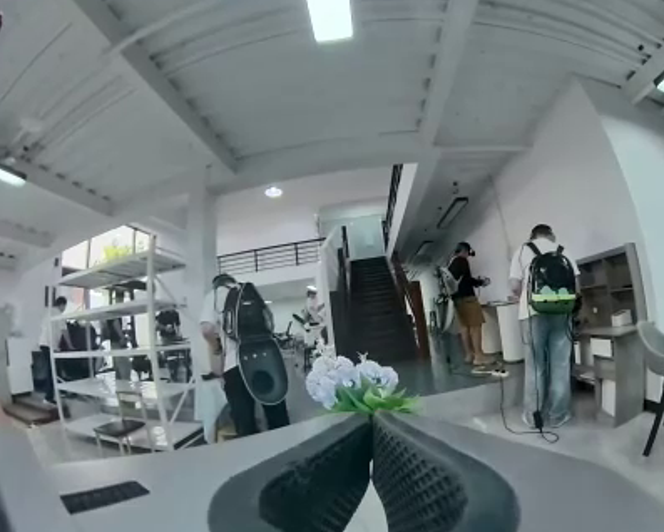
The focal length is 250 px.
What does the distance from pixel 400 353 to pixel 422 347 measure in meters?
0.584

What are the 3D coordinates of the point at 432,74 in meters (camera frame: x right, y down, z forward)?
(0.785, -1.628, 1.760)

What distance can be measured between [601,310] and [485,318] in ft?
5.219

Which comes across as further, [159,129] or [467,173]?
[467,173]

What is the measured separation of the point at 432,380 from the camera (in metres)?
2.487

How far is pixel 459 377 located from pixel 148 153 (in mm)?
4134

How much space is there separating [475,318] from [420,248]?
2626 millimetres

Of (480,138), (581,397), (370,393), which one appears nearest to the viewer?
(370,393)

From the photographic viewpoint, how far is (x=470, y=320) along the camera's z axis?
2.838 metres

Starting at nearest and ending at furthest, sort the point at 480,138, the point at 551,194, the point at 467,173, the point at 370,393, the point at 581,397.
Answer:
the point at 370,393
the point at 581,397
the point at 551,194
the point at 480,138
the point at 467,173

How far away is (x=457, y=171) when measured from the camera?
3236 millimetres

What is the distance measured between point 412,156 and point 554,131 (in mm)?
1539

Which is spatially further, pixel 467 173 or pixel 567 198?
pixel 467 173

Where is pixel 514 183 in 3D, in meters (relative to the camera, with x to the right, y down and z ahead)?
(2.322, -1.129, 2.728)

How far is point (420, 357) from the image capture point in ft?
12.969

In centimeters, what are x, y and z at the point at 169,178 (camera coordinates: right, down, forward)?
(-200.8, -109.3, 285.8)

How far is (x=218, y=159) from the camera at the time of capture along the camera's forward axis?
7.899ft

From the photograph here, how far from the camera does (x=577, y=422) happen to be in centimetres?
121.1

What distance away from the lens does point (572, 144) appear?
164.6 cm

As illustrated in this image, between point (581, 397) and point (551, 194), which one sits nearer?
point (581, 397)

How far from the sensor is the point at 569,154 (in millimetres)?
1710

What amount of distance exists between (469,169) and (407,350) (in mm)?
3283

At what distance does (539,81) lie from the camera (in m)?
1.615
